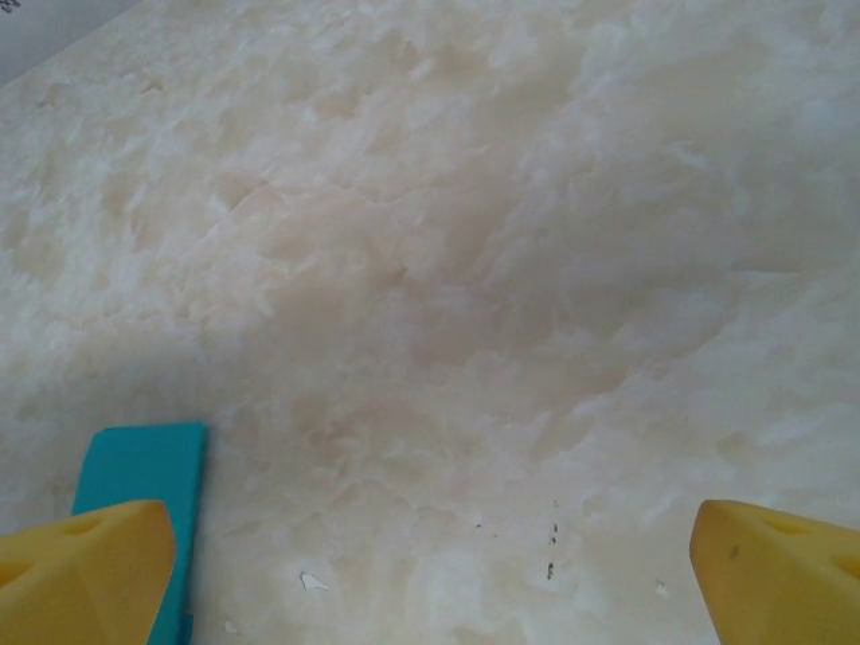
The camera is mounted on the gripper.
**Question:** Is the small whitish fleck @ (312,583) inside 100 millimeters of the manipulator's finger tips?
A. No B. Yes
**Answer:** A.

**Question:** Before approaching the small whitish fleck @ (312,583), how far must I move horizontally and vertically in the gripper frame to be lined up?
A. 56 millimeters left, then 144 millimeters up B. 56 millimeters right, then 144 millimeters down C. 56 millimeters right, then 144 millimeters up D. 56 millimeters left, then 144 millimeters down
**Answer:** D.

